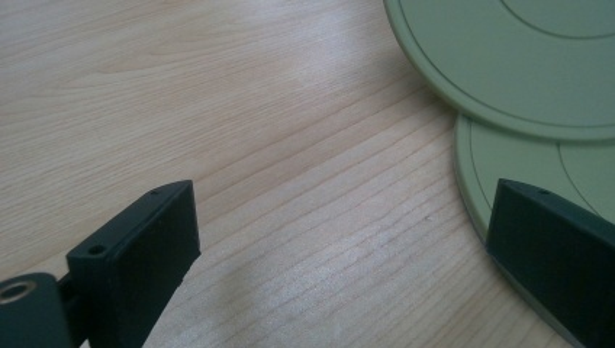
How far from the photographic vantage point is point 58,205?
0.445 feet

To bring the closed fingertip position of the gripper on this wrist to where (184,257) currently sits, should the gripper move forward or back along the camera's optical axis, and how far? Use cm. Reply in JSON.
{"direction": "back", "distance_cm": 2.7}

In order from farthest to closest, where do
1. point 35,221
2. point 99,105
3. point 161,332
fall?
point 99,105
point 35,221
point 161,332

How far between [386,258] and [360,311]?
0.02 meters

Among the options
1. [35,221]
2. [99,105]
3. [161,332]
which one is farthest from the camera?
[99,105]

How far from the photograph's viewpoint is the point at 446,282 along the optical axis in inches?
4.47

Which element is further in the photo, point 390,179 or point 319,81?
point 319,81

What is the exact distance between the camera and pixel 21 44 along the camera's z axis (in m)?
0.20

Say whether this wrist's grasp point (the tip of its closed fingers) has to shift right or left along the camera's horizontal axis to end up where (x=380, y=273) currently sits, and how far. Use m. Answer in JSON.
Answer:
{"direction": "right", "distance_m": 0.017}

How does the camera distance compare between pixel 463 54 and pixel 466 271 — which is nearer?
pixel 466 271

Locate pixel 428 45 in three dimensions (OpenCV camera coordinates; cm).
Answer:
(5.5, -5.9, 14.3)

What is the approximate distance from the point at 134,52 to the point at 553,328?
24.0 cm

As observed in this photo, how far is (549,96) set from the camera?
13.6 cm

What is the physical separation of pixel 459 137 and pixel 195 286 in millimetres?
124

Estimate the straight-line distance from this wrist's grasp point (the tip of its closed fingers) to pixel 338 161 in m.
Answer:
0.03

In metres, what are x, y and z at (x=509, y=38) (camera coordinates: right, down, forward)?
(0.092, -0.062, 0.143)

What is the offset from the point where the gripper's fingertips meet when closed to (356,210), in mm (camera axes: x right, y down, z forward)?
(10, 8, 16)

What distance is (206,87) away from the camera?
17.1 cm

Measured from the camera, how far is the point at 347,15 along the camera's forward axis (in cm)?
20.2

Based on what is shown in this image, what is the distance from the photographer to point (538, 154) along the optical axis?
130mm

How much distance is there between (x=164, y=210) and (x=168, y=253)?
11 mm

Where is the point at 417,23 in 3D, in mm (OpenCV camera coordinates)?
(50, -69, 145)

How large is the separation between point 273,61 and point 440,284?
141 millimetres

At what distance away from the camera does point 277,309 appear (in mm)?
111

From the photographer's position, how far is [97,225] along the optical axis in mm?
130

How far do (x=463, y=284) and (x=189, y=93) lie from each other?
0.513 ft
